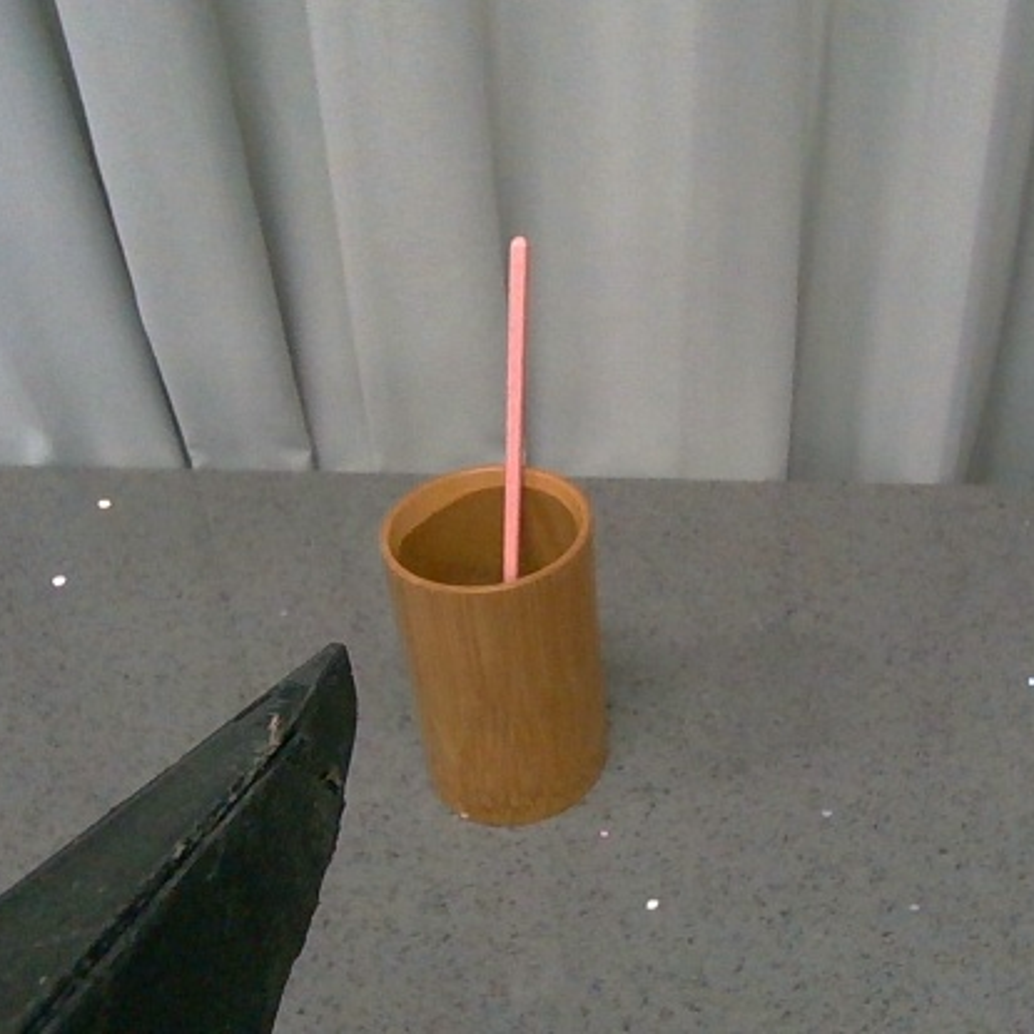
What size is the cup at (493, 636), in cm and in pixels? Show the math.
Actual span ≈ 15.0 cm
Endpoints: (482, 467), (507, 822)
Span in pixels = sqrt((507 - 482)^2 + (822 - 467)^2) = 356 px
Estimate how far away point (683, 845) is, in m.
0.411
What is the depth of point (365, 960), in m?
0.369
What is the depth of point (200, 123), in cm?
53.2
